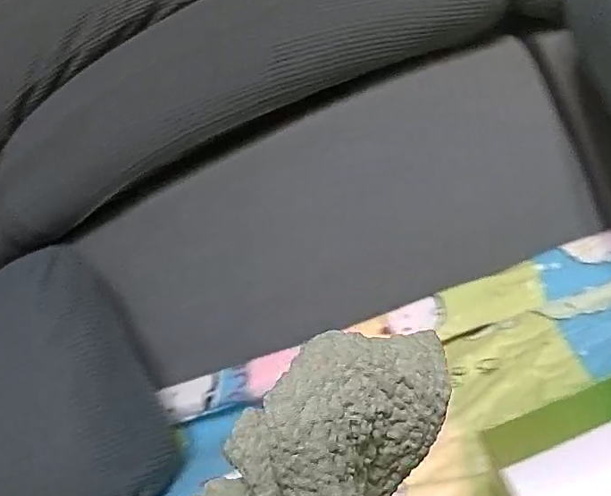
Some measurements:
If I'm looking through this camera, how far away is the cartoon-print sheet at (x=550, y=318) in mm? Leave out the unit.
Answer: 526
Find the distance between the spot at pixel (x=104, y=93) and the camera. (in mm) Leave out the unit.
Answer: 656
